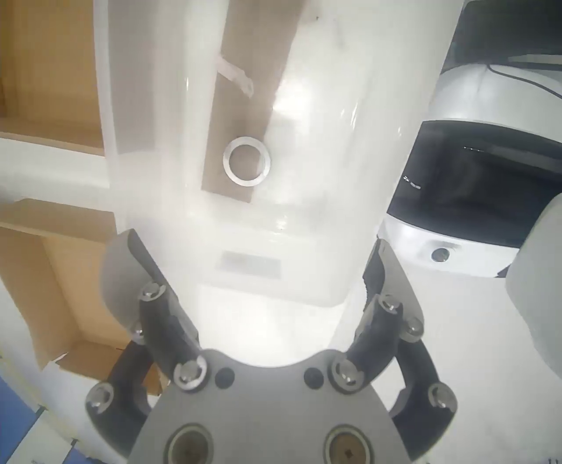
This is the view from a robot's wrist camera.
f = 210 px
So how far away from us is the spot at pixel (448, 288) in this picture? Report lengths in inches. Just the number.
40.4
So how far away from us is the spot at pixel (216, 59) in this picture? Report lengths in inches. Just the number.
7.6
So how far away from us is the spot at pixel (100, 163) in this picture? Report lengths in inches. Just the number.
9.6
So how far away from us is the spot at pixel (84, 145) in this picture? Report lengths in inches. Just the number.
6.5
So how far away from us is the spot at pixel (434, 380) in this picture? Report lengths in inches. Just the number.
2.7
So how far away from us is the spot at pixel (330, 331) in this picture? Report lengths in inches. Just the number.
13.1
